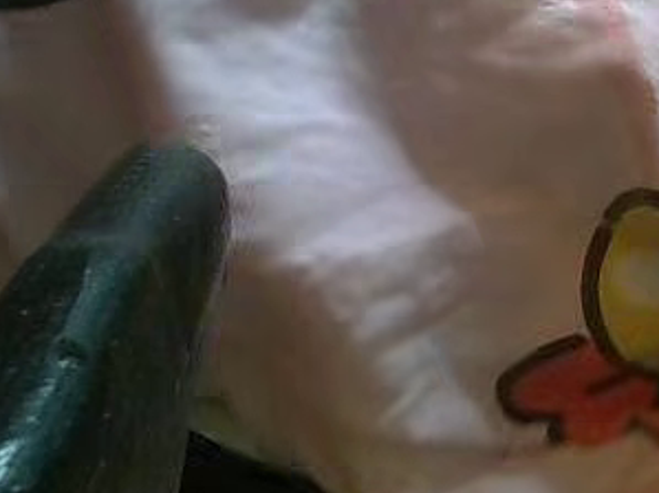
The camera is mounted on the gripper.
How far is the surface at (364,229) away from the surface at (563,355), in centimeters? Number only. 5.3
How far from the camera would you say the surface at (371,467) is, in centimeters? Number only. 20.8
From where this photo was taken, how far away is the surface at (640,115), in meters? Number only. 0.179
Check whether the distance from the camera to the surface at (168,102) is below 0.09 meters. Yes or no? no
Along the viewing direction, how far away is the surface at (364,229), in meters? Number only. 0.200
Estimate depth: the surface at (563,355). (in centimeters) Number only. 20.1
